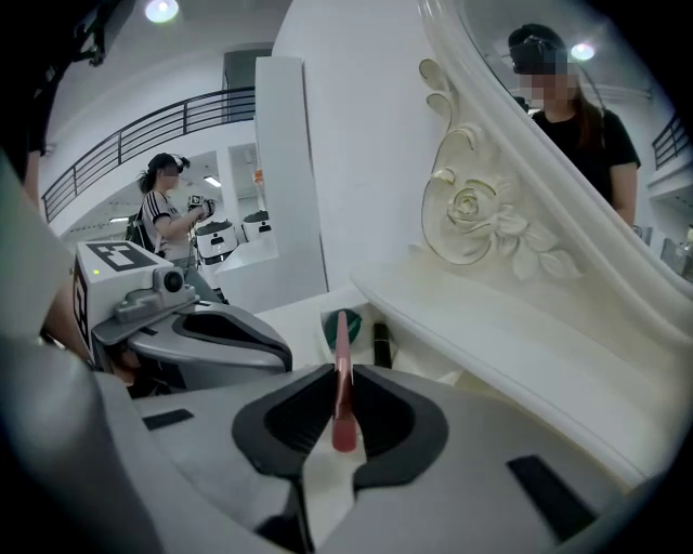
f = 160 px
Who's closer to the camera, the spot at pixel (269, 285) or the spot at pixel (264, 325)? Reply in plain English. -> The spot at pixel (264, 325), I think.
Tell which is farther away: the spot at pixel (468, 231) or the spot at pixel (343, 195). Reply in plain English. -> The spot at pixel (343, 195) is further away.
Estimate the distance from the camera to the spot at pixel (429, 301). Give it in centimetres. Reply in plain English. -> Roughly 16.5 cm.
From where this photo was taken, how far away is the spot at pixel (250, 248)? Give it in centimetres. Reply in plain English. -> That's 116.2 cm.
i need the depth for the spot at pixel (454, 407)
Give it in centimetres. Reply in plain English. -> It's roughly 4.7 cm from the lens.
The spot at pixel (269, 285) from the spot at pixel (429, 301), distance? Give it in centimetres. Reply in plain English. -> Estimated: 88.3 cm.
